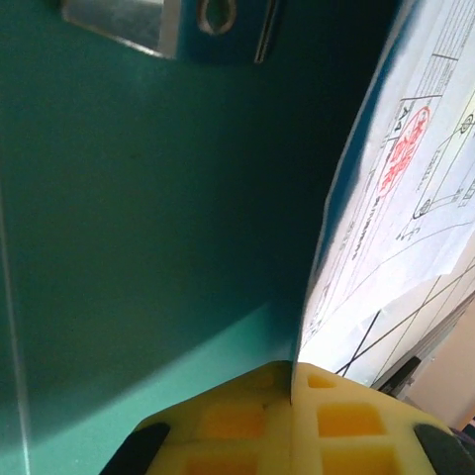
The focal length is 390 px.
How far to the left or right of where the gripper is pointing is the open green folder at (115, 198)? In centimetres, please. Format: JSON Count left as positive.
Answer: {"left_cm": 2.6}
